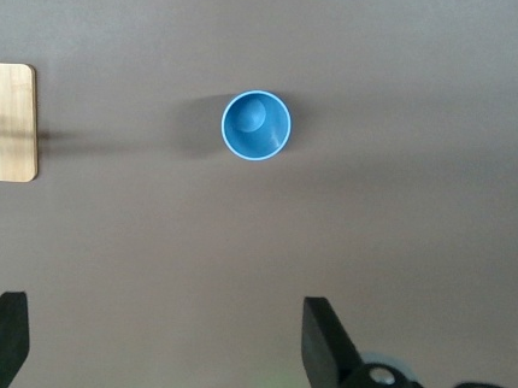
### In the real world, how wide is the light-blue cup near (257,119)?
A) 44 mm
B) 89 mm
B) 89 mm

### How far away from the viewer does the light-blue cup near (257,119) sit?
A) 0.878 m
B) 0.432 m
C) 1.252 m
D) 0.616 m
D) 0.616 m

